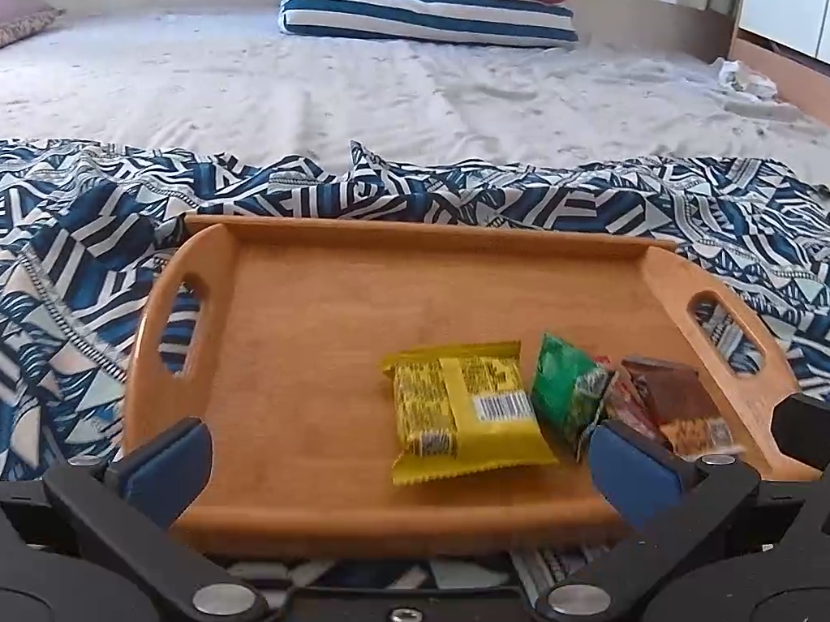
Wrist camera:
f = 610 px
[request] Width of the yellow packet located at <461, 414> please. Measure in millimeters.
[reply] around 65 millimeters
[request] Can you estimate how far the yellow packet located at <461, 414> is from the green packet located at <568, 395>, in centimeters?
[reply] around 5.3 centimeters
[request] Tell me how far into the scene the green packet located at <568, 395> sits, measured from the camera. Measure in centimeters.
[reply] around 27.9 centimeters
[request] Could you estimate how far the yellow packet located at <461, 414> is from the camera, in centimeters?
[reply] around 27.3 centimeters
